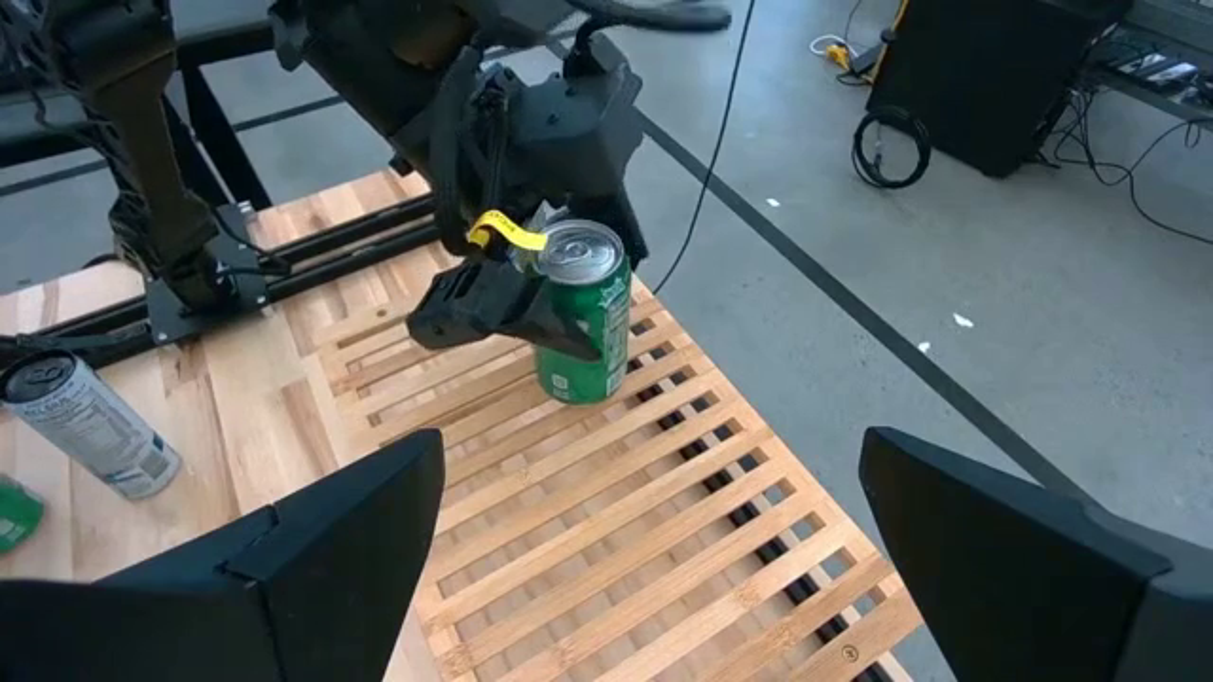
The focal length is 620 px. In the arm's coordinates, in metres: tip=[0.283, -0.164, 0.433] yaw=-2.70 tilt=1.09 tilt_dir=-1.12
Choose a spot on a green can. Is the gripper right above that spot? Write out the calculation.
Green can: pixel (582, 311)
Going straight down, the gripper lands: below the image
Error right in the image: about -0.026 m
Error up in the image: about 0.194 m
Image right, in the arm's axes = (cos(yaw), sin(yaw)) = (cos(-2.70), sin(-2.70)) = (-0.904, -0.427)
Image up, in the arm's axes = (-sin(yaw), cos(yaw)) = (0.427, -0.904)
Move = error right * image right + error up * image up = -0.026 * (-0.904, -0.427) + 0.194 * (0.427, -0.904) = (0.106, -0.164) m
Target = tip + move = (0.283, -0.164) + (0.106, -0.164) = (0.389, -0.328) m
Length of the move = sqrt(0.106^2 + (-0.164)^2) = 0.195 m
Lined up (within 0.02 m)? 0.195 >= 0.02, so no
